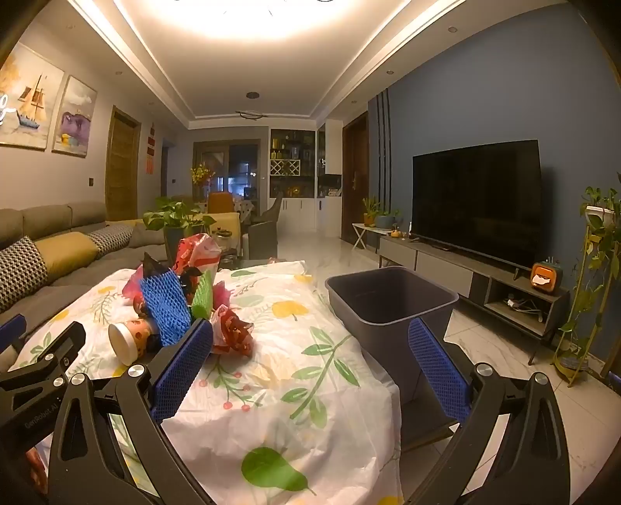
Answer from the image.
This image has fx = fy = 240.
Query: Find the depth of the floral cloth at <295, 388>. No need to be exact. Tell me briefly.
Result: Approximately 0.3 m.
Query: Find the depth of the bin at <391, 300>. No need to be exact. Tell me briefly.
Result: Approximately 0.6 m.
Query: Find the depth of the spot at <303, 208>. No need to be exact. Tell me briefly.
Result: Approximately 5.1 m.
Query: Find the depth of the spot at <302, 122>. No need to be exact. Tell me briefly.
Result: Approximately 4.7 m.
